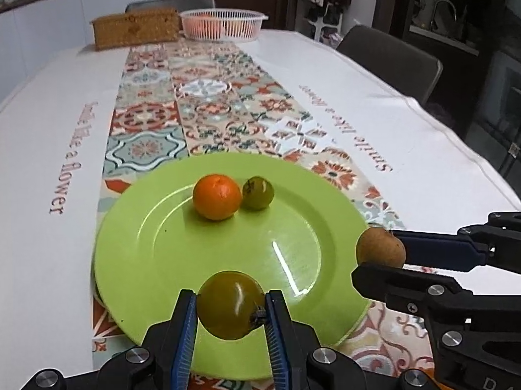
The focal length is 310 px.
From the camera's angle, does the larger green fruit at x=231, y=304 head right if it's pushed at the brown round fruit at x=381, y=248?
Yes.
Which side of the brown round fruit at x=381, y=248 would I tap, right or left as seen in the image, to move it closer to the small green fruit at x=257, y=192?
Right.
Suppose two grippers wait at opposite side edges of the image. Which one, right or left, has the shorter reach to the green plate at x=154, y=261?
Left.
